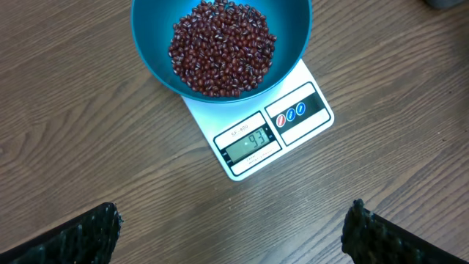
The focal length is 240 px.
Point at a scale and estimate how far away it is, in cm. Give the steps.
Pixel: (256, 127)
Edges: (208, 141), (314, 79)
Apparent span = √((314 − 208)² + (141 − 79)²) = 123 px
Actual span ≈ 15.1 cm
Distance from the camera = focal length × actual span ÷ apparent span = 240 × 15.1 ÷ 123 = 29.5 cm
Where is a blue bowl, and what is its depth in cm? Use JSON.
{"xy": [157, 14], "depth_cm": 24.9}
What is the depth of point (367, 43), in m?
0.322
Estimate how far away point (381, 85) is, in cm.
31.6
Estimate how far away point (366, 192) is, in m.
0.304
